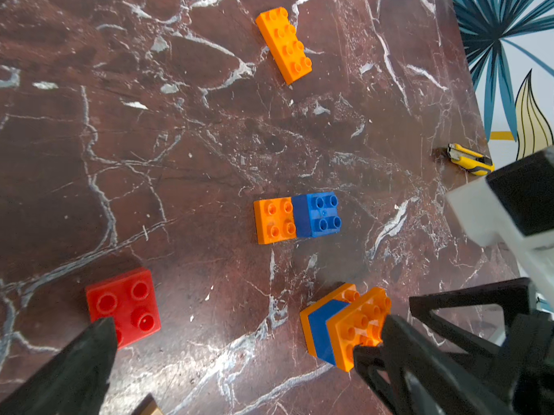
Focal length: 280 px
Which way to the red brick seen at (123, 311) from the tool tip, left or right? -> I'm going with left.
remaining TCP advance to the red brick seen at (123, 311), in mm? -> Close to 36 mm.
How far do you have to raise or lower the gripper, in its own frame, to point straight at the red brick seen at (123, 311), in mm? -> Go 37 mm down.
